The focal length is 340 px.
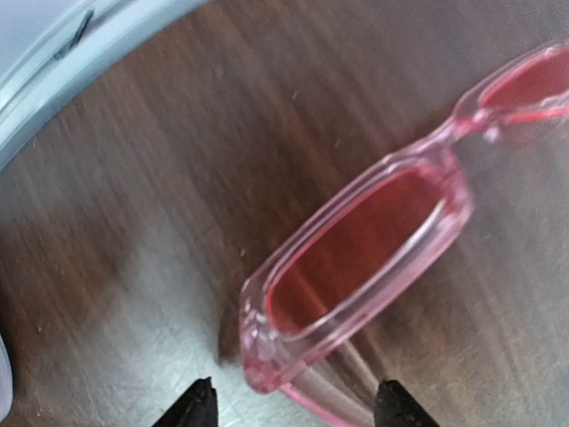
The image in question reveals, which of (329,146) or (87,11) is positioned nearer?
(329,146)

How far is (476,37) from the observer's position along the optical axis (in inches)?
3.55

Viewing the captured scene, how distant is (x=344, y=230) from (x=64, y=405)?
135mm

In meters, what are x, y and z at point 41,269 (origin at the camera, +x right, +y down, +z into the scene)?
(-0.087, 0.019, 0.098)

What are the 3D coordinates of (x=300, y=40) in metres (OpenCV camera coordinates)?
(0.004, -0.051, 0.090)

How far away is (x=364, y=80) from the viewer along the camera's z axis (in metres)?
0.09

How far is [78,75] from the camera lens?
9.6 cm

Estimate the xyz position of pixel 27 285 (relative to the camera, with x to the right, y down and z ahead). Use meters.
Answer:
(-0.096, 0.026, 0.099)

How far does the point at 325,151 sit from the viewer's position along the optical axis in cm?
9.5

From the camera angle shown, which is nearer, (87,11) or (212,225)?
(212,225)

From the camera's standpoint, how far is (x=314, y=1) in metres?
0.09

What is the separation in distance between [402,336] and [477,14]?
4.46 inches

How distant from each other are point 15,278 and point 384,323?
13.5cm

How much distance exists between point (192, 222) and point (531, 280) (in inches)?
4.82

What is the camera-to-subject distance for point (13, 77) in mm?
131

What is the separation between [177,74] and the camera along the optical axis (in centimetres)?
9.1

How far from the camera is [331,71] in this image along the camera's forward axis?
9.2 cm

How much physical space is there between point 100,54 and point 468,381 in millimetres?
184

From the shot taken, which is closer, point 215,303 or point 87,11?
point 215,303

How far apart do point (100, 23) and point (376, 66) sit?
0.426 feet

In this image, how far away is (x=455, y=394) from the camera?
108 mm
